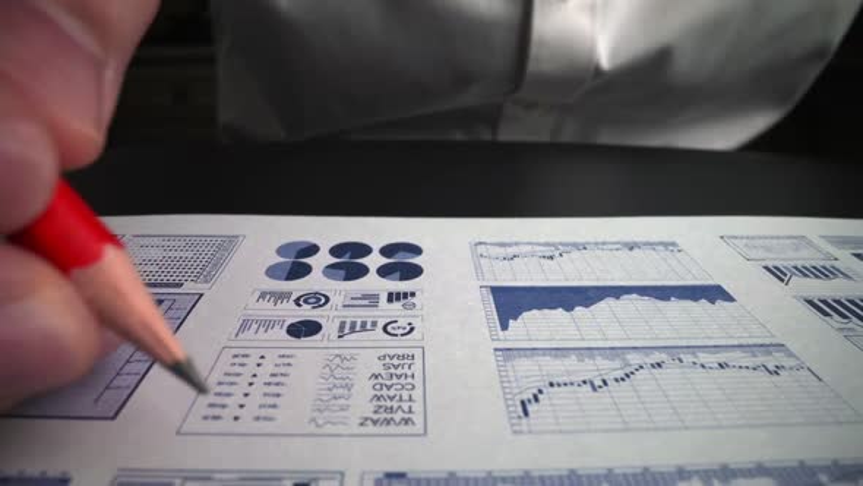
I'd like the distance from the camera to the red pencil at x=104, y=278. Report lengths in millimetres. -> Approximately 98 mm.
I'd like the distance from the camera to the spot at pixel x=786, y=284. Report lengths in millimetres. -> Approximately 146 mm.
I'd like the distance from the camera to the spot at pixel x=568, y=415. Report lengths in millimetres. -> Approximately 113 mm.
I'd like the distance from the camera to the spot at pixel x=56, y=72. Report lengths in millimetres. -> Approximately 98 mm.
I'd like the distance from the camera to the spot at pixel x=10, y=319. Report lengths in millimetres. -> Approximately 92 mm.
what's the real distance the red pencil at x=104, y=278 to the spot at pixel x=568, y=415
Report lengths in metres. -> Approximately 0.072 m.
